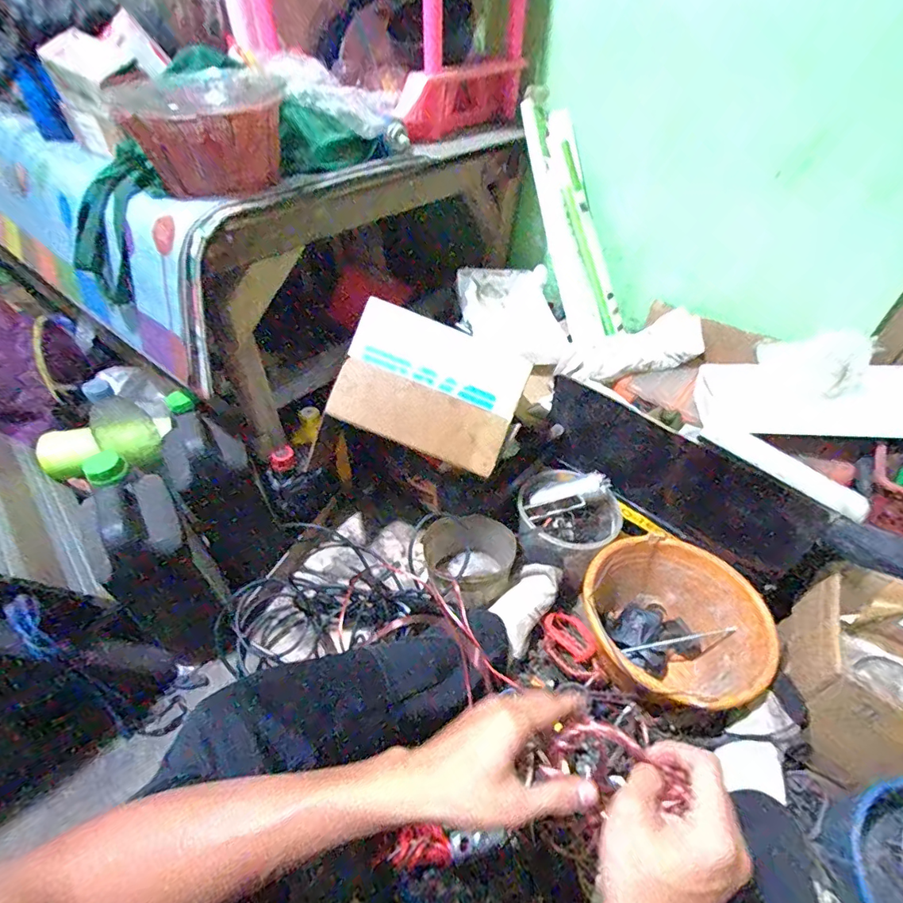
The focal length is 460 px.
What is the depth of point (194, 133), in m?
0.567
